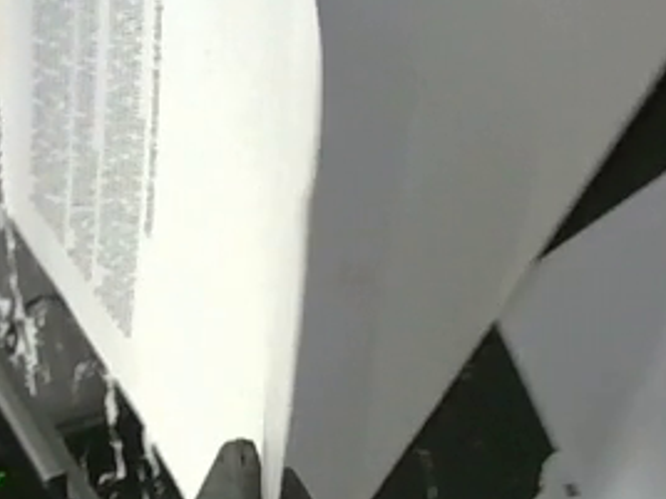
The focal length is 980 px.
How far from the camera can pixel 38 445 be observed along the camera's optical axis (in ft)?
1.49

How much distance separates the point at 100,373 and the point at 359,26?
0.26 meters

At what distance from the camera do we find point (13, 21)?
34.0 centimetres

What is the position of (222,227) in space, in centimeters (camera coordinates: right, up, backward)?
(-2.7, 0.5, -23.5)

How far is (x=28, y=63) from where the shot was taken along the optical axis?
13.28 inches

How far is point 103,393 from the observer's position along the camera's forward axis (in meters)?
0.35

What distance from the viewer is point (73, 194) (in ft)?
1.07

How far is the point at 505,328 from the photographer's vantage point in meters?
0.17

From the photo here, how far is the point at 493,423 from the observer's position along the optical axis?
173mm

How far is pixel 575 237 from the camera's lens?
0.15 metres

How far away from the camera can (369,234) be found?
0.14 meters

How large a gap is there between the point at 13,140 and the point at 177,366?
14.0 centimetres

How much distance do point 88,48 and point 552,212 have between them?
18.5cm

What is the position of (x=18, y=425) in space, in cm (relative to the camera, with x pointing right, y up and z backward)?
(-15.7, -8.8, -47.0)

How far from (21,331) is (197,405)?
18.6 centimetres

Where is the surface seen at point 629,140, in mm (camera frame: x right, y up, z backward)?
(40, 15, -137)
